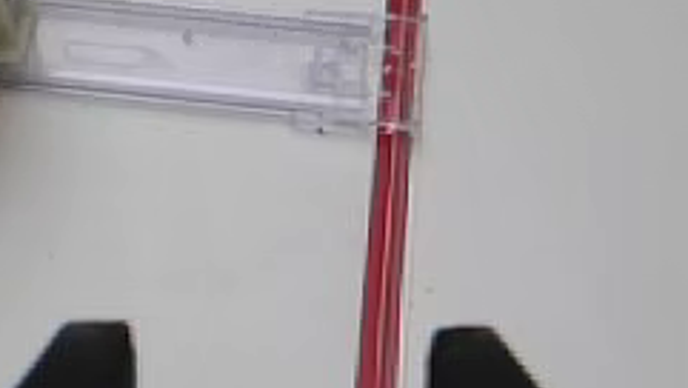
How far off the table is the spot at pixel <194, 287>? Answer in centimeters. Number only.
0.0

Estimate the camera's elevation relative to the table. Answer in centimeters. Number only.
33.4

